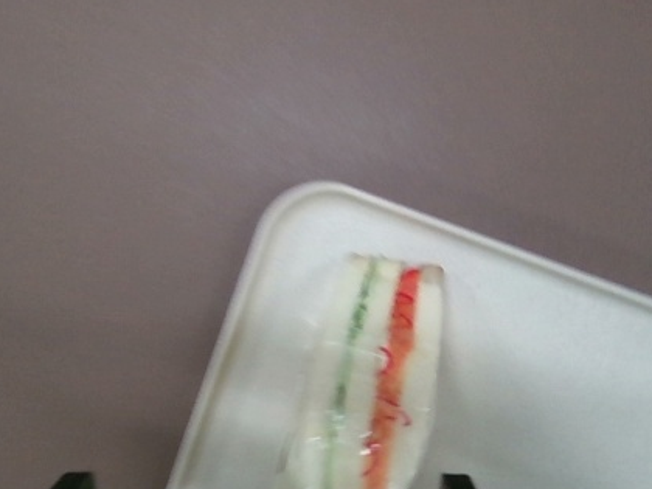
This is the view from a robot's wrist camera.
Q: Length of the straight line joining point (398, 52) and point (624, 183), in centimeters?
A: around 12.4 cm
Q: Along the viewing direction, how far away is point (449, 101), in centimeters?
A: around 29.2 cm
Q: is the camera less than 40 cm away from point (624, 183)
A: yes
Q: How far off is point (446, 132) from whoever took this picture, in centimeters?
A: around 29.2 cm
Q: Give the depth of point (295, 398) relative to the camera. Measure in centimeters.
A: around 29.4 cm
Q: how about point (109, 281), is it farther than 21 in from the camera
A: no
